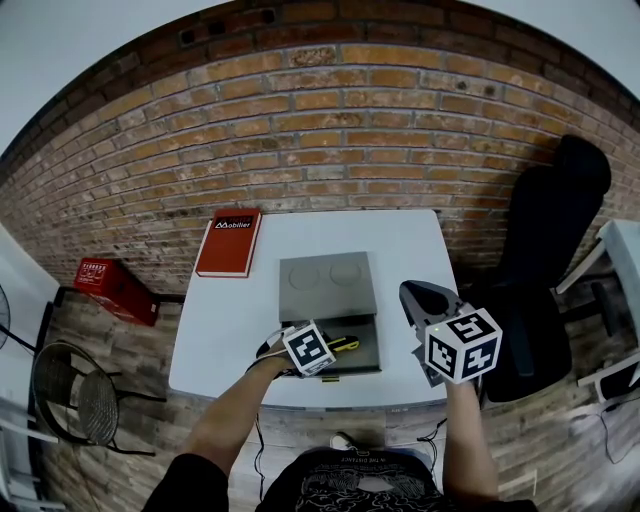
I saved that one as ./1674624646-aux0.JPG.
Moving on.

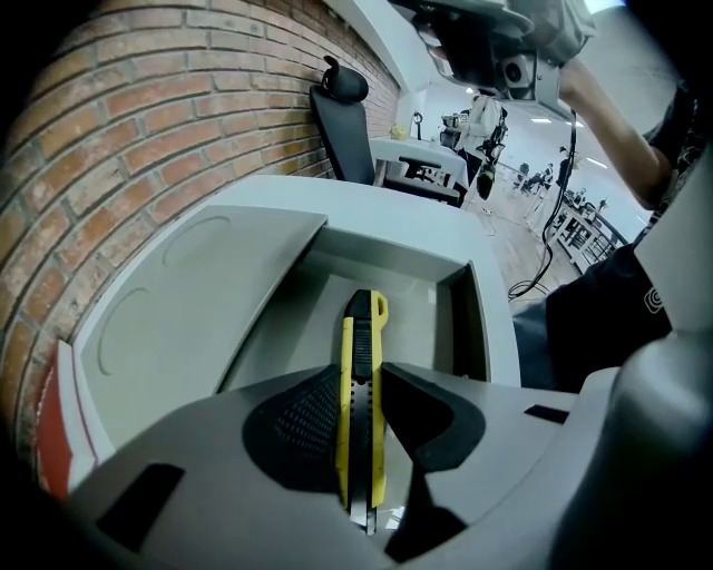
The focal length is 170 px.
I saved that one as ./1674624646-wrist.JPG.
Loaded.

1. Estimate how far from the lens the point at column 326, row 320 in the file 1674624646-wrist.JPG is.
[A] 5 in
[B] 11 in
A
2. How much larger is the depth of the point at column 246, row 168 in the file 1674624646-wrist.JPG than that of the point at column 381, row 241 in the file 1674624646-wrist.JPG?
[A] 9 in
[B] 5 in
A
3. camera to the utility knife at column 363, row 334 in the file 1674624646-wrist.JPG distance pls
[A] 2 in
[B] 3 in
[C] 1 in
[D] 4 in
D
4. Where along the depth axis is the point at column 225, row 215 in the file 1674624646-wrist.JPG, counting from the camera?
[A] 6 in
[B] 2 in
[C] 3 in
A
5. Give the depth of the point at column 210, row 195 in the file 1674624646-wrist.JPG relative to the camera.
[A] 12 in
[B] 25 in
A
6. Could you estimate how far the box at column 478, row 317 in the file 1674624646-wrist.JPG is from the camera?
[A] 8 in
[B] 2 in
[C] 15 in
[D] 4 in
D
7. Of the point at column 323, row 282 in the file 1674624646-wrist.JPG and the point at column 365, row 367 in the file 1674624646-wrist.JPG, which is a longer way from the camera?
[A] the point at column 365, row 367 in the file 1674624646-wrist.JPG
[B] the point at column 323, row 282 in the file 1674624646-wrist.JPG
B
